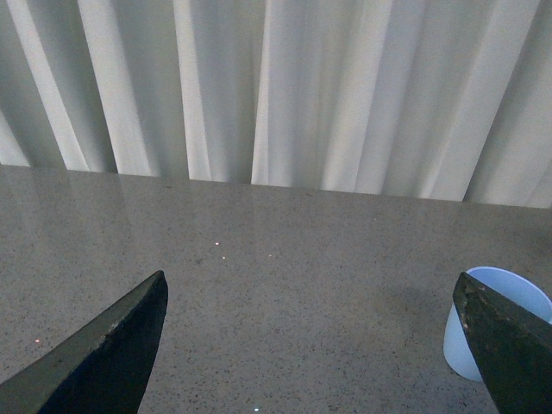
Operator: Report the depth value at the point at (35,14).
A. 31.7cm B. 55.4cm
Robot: B
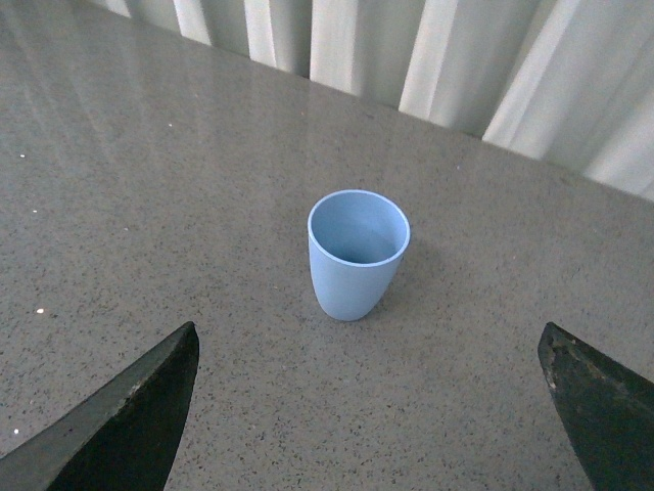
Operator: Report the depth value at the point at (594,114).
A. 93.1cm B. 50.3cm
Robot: B
